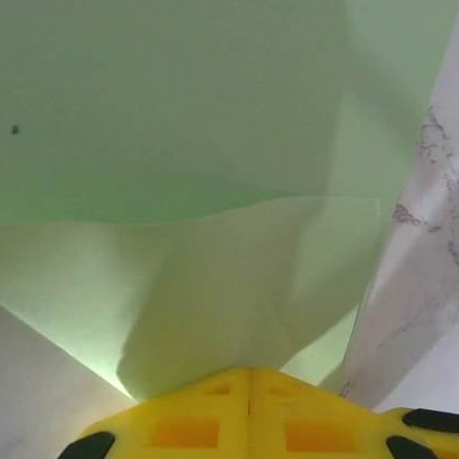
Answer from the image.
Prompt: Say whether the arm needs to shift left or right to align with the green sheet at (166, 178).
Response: left

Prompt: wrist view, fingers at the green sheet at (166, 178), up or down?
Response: up

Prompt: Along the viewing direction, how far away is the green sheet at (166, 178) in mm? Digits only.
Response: 66

